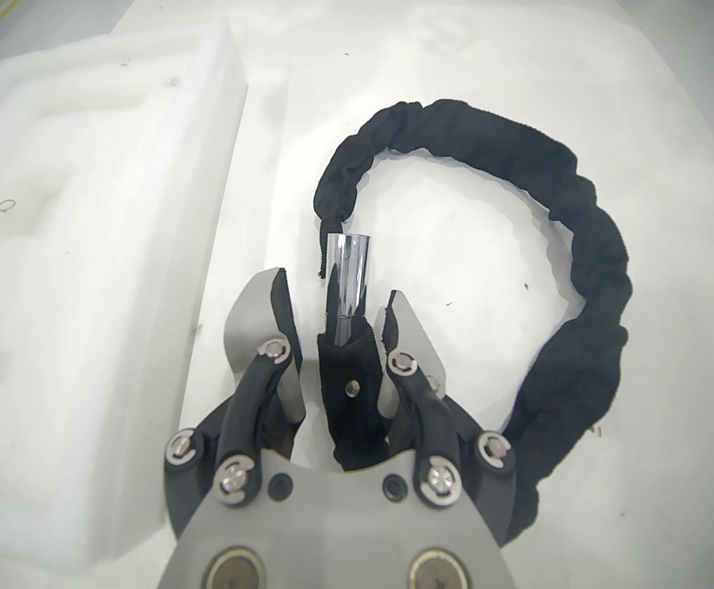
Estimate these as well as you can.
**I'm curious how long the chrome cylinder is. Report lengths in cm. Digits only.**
4.7

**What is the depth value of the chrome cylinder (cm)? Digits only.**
11.4

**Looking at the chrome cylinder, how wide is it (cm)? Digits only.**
1.7

